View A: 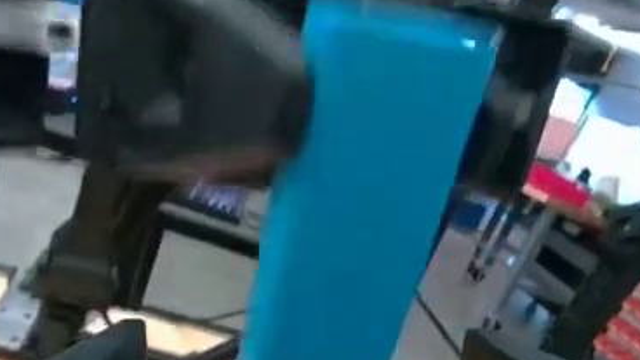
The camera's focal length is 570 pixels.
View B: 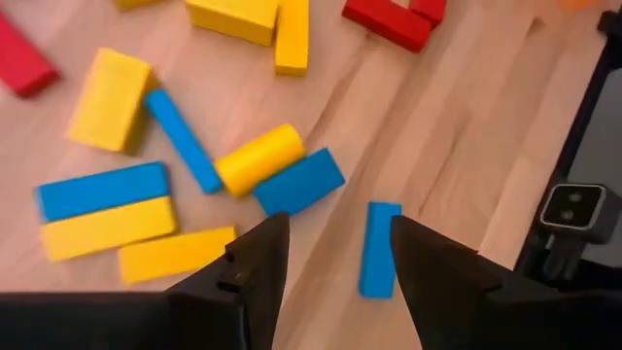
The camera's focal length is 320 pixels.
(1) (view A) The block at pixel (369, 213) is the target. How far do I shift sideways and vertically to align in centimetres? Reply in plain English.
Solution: 0.6 cm to the right and 3.1 cm up to line up with the block at pixel (369, 213).
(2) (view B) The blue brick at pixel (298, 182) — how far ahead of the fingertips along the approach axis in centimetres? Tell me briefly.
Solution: About 11.2 cm, forward only.
